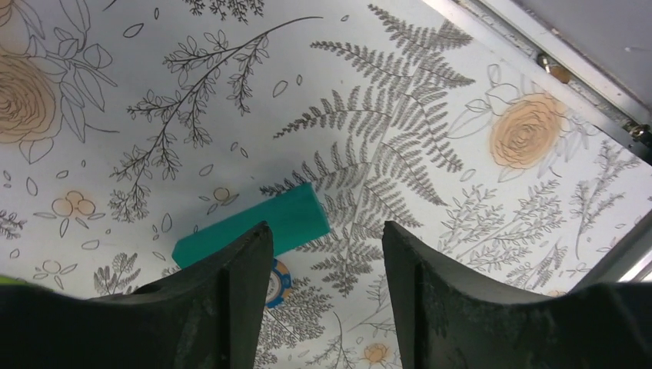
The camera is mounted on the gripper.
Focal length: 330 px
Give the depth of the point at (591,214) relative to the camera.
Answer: 20.9 cm
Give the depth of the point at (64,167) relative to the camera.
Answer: 14.5 cm
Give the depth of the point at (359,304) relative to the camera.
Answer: 21.1 cm
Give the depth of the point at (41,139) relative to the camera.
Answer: 13.9 cm
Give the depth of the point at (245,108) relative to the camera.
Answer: 14.6 cm
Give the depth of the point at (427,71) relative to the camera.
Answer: 15.2 cm
